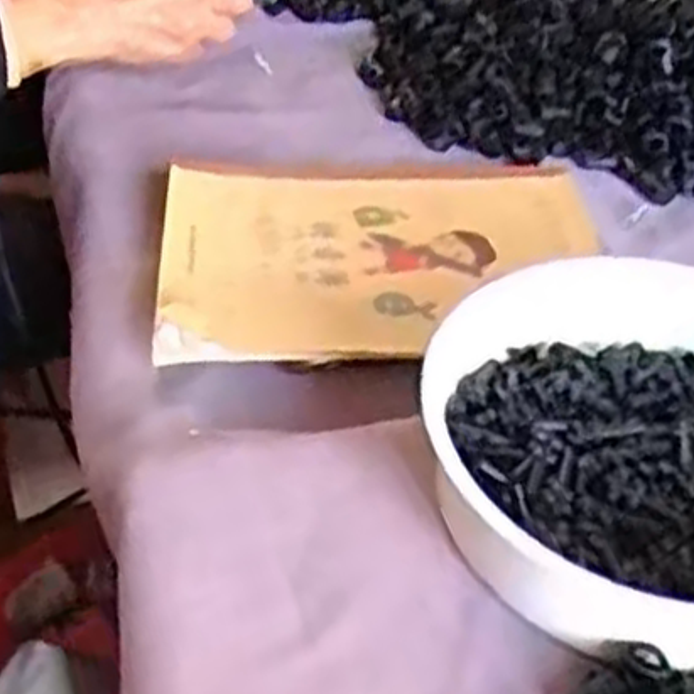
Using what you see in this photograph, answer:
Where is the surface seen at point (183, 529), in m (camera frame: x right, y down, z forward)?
(-0.057, 0.063, 0.401)

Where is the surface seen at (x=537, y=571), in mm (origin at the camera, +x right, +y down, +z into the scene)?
(60, 70, 372)

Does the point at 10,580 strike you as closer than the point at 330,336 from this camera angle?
No

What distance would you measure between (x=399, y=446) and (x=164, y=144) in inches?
10.56

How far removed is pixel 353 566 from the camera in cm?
39.8

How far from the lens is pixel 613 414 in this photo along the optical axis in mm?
438

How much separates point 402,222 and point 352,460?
161 mm

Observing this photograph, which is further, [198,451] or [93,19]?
[93,19]

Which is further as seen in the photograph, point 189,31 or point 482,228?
point 189,31

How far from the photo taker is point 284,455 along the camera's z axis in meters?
0.431

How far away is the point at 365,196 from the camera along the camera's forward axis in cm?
56.7

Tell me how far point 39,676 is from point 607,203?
0.365m

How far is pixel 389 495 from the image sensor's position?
42.0cm

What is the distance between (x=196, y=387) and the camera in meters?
0.473

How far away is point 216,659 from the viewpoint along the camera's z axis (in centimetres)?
36.6

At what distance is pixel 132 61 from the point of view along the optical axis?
637 millimetres

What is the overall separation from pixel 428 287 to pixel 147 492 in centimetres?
17.3

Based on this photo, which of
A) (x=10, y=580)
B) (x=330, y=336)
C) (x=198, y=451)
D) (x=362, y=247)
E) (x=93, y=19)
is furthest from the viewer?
(x=10, y=580)

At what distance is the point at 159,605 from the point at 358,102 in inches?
14.12

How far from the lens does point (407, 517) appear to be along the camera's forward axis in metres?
0.412

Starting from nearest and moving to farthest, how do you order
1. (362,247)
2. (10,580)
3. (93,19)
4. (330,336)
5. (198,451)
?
(198,451) → (330,336) → (362,247) → (93,19) → (10,580)

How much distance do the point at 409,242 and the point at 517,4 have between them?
0.205 meters

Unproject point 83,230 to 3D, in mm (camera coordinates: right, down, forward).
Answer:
(-142, -62, 598)
